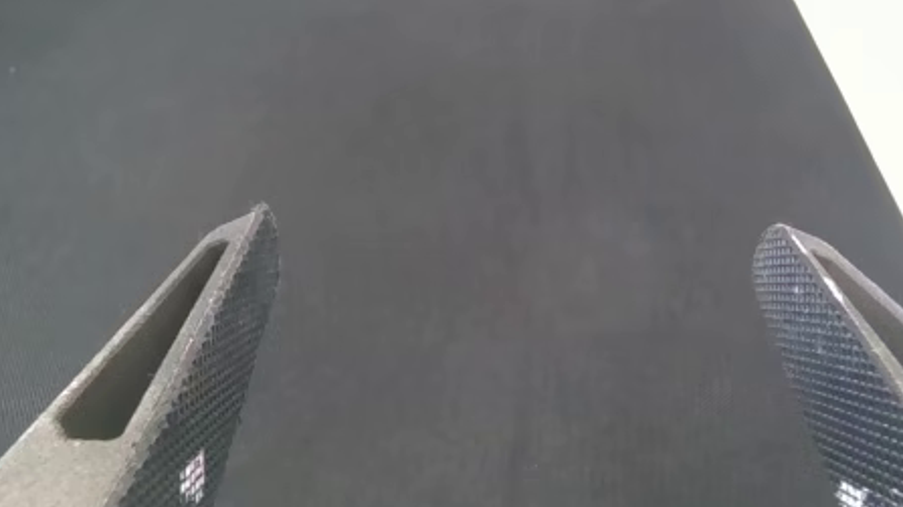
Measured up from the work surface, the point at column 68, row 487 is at 21.1 centimeters.
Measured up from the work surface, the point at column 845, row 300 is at 20.6 centimeters.
